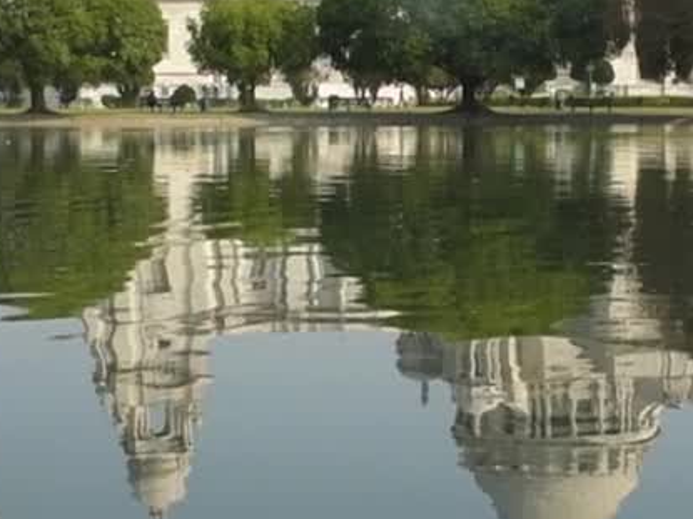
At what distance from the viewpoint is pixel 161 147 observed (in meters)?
40.7

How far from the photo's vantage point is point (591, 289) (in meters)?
11.0

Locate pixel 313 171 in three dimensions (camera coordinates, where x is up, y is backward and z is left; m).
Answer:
(1.35, -28.25, 0.51)

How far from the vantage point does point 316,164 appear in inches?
1216

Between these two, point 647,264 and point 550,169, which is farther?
point 550,169

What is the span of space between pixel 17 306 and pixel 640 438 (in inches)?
197

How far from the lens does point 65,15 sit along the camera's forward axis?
78.1m

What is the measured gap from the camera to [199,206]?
64.2 feet

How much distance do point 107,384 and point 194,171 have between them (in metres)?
20.7

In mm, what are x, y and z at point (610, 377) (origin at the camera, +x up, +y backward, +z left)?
(-499, -7802, -1114)

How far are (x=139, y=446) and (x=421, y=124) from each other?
58.4 meters

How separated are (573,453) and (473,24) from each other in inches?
2517

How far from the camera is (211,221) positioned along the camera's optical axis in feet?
56.5

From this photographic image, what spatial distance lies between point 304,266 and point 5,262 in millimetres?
2160

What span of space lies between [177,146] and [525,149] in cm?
848

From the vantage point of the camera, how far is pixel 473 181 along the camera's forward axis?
24.4 m

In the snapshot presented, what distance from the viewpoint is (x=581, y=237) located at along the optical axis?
14864 millimetres

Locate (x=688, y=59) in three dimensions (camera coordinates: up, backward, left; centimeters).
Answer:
(701, -6405, -1198)

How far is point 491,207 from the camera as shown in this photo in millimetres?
18671
